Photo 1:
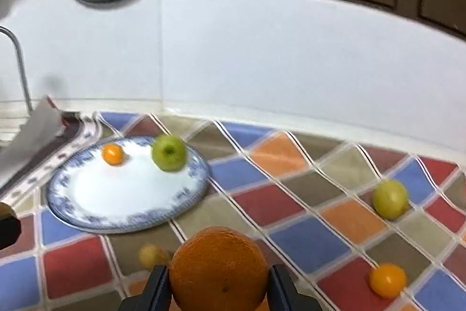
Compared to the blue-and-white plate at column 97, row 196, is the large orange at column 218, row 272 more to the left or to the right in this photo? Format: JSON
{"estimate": "right"}
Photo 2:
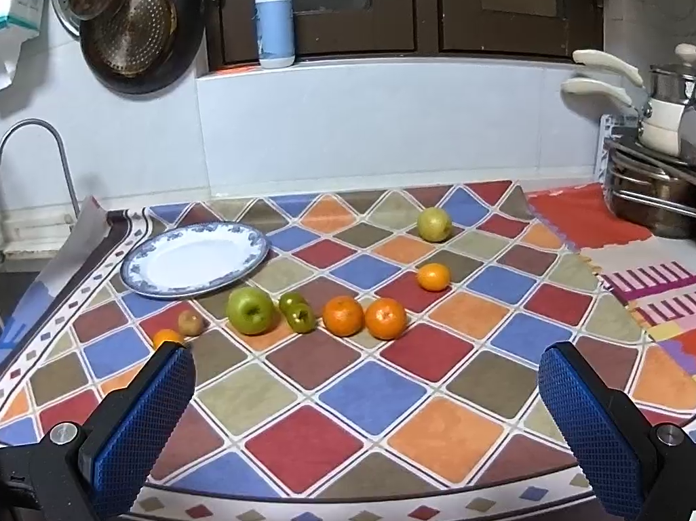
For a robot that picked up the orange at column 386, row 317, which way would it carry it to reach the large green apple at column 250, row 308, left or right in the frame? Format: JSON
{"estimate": "left"}
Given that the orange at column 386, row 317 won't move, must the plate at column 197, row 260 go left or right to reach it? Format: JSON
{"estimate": "right"}
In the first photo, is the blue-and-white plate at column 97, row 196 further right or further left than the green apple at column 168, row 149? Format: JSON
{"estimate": "left"}
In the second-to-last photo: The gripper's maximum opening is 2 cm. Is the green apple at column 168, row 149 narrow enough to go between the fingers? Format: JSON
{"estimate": false}
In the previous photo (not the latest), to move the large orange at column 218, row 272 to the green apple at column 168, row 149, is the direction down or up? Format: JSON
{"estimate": "up"}
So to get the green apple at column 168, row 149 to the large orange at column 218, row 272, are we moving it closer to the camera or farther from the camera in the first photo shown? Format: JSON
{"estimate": "closer"}
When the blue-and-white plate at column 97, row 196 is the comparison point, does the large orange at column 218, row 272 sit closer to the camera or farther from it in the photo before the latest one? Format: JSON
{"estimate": "closer"}
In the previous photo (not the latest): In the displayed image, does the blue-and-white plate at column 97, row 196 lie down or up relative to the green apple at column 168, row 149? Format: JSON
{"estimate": "down"}
